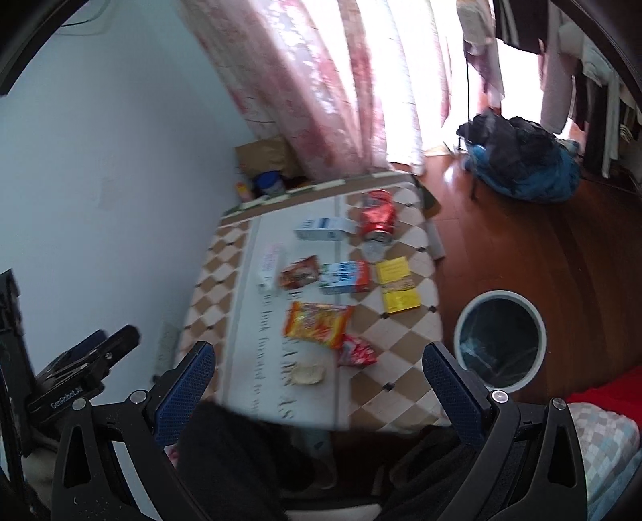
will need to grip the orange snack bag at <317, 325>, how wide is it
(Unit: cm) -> 7.0 cm.
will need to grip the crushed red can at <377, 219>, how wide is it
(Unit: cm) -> 7.0 cm.
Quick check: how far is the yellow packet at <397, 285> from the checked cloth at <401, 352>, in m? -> 0.116 m.
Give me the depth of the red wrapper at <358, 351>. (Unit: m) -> 0.358 m.
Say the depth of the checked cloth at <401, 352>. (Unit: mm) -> 365 mm.
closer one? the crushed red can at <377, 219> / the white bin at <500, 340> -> The crushed red can.
